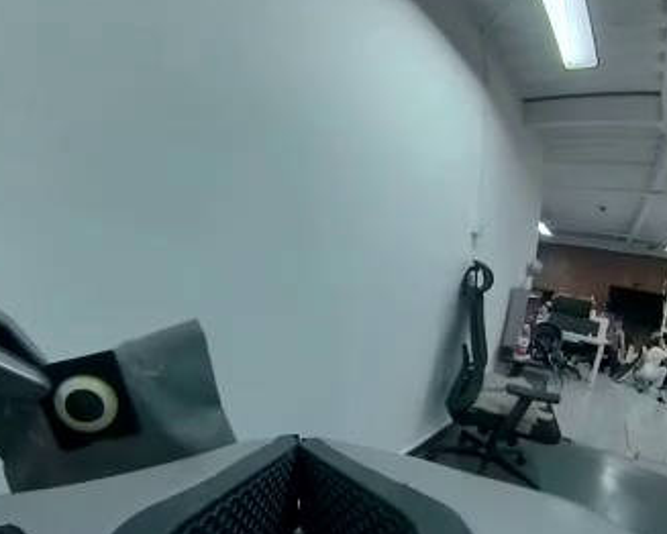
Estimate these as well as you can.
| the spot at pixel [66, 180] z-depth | 428 millimetres. |
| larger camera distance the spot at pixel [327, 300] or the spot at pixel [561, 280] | The spot at pixel [561, 280]. |
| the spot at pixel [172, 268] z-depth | 593 millimetres. |
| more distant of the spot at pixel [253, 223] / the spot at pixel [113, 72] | The spot at pixel [253, 223]. |
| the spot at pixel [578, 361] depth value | 4050 millimetres. |
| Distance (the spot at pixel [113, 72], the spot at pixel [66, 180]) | 229 millimetres. |
